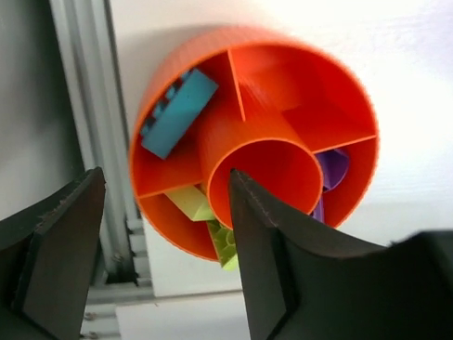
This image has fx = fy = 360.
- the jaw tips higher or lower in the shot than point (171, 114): lower
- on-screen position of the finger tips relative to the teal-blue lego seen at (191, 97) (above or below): below
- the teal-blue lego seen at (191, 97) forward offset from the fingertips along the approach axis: 9 cm
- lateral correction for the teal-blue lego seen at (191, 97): right
